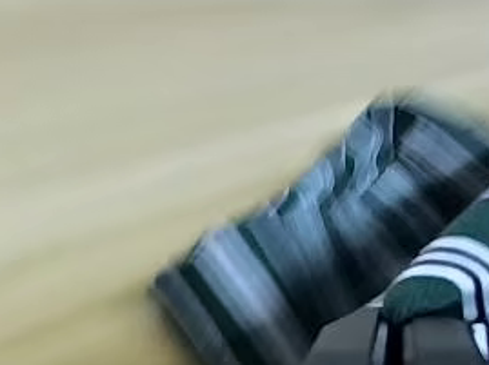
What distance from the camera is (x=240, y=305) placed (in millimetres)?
188

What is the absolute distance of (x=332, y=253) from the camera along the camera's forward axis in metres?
0.20

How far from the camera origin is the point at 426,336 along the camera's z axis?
77mm

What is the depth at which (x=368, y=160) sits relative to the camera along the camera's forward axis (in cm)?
24.5

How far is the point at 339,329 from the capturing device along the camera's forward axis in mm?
83

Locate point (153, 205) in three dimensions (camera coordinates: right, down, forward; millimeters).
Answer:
(-35, 10, 237)

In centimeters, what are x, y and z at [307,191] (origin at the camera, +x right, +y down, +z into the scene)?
(2.6, 0.3, 22.8)

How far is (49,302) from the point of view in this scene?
0.649ft

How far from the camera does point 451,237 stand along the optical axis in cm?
11.2

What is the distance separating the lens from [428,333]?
7.7cm

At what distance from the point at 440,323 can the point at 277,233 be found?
0.13 m

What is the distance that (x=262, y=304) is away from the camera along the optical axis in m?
0.19

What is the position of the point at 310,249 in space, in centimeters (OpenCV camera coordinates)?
(2.4, 2.5, 20.5)

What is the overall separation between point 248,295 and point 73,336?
0.06 metres
